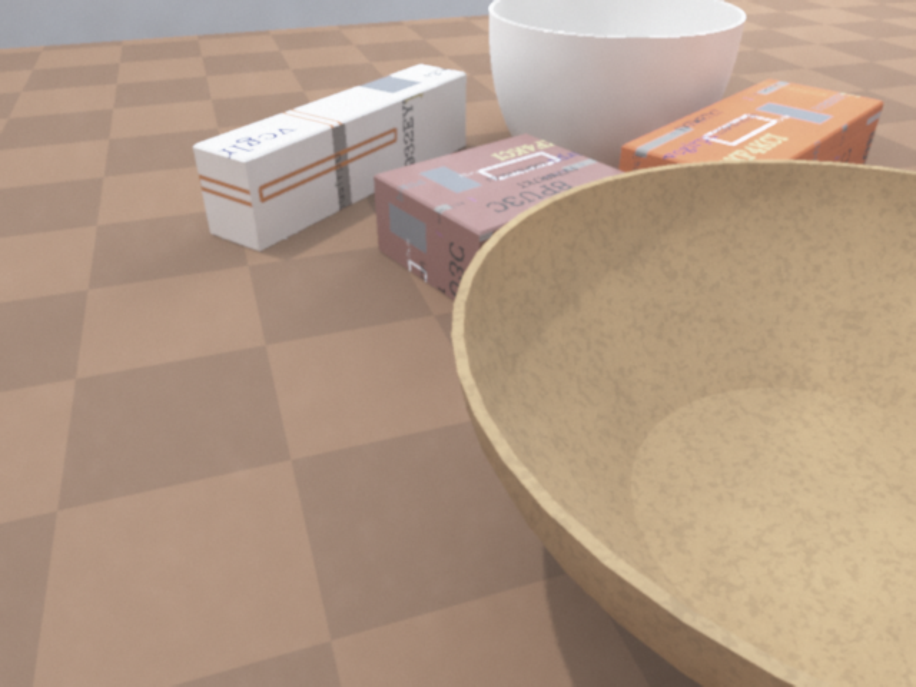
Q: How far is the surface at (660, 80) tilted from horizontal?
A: 85°
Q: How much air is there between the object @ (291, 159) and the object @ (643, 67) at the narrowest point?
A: 13 millimetres
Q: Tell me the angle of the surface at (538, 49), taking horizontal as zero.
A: 89°
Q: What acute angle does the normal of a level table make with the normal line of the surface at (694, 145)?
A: 0°
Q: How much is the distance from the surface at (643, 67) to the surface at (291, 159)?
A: 146 millimetres
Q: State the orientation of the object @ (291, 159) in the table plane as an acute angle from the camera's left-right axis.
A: 56°
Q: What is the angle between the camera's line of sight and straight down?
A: 56°
